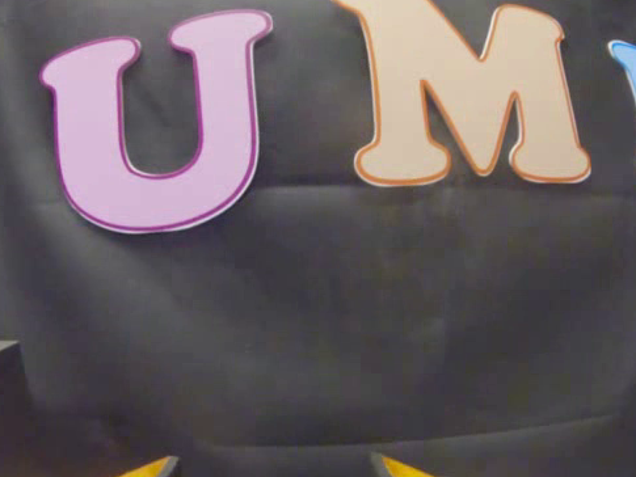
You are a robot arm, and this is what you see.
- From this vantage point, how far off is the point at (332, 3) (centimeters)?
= 43.8
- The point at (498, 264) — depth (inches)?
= 19.0
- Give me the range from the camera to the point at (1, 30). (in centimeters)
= 44.6
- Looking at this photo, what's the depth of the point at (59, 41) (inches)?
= 17.7
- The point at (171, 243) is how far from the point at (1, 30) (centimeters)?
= 49.5
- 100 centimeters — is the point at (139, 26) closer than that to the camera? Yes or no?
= yes
